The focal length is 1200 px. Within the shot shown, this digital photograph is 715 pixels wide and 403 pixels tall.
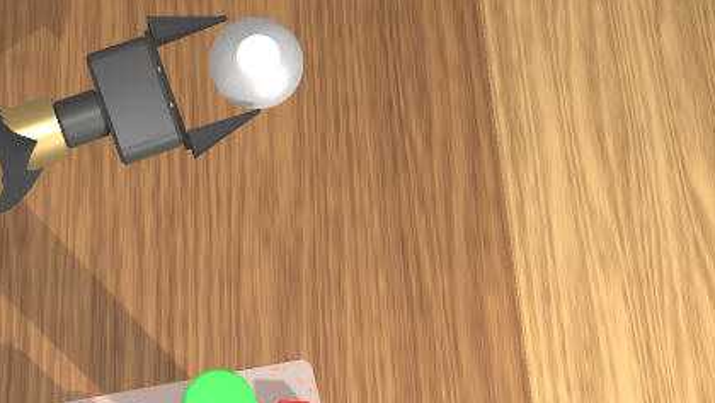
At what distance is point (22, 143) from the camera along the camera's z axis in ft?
3.303

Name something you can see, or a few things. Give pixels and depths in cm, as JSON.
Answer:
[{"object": "bowl", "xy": [256, 63], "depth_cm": 106.8}]

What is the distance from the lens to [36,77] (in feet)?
3.869

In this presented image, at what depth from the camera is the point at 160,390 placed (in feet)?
3.517

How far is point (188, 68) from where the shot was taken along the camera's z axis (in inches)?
47.83

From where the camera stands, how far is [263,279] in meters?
1.135

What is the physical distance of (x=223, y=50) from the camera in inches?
42.24

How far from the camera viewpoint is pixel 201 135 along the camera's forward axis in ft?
3.454
